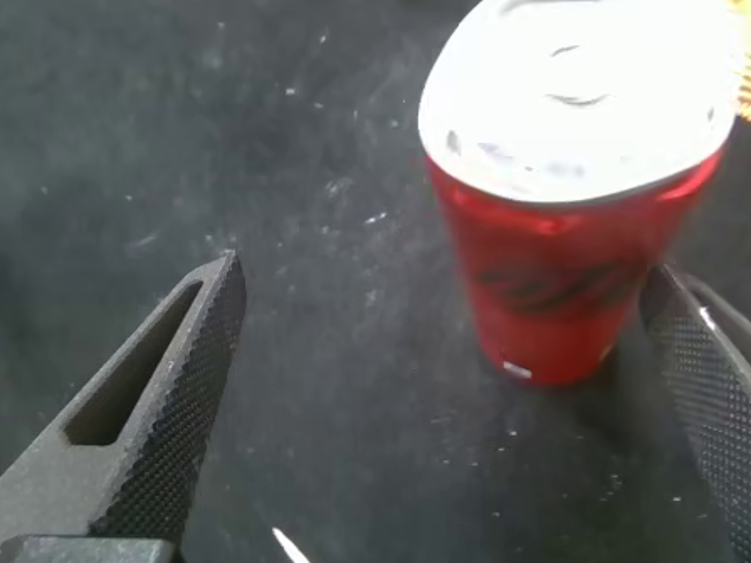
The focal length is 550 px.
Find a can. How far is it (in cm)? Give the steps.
Pixel: (578, 103)
Edge pixels: (435, 189), (699, 189)
Size in pixels = 699 - 435 = 264 px
True size ~ 4.7 cm
Depth = focal length * true size / size in pixels = 550 * 4.7 / 264 = 9.8 cm
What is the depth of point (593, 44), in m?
0.099
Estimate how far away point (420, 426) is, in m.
0.225
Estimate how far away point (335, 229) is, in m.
0.266
